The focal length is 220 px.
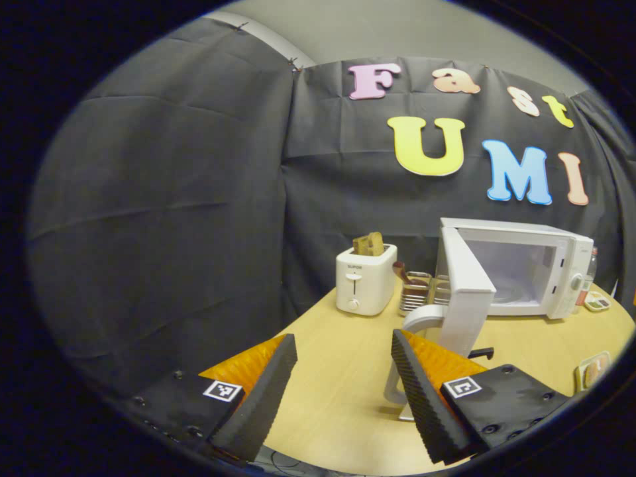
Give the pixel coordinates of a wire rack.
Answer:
(415, 291)

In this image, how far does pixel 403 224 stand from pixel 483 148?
1.889 feet

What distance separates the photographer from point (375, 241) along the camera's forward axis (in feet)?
2.024

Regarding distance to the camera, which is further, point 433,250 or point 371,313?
point 433,250

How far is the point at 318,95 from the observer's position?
2.987ft

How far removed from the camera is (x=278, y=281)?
3.175ft

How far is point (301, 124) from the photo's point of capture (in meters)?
0.941

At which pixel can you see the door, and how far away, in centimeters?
(464,291), 11.6 centimeters

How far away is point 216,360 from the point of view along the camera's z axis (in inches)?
24.65

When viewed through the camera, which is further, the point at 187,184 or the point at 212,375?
the point at 187,184

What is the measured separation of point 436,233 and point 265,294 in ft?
2.638

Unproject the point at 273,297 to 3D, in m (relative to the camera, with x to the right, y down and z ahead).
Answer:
(-0.213, 0.306, 0.934)

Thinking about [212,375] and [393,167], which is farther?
[393,167]

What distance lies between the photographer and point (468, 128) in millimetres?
661

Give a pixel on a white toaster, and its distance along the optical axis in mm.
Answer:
[366, 278], 521 mm

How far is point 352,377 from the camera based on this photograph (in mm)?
307

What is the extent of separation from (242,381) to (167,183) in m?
0.661

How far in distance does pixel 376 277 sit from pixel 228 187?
0.614 meters

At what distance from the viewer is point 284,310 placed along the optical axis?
1.046 m

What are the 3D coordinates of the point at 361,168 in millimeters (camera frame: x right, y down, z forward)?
(185, -352, 873)
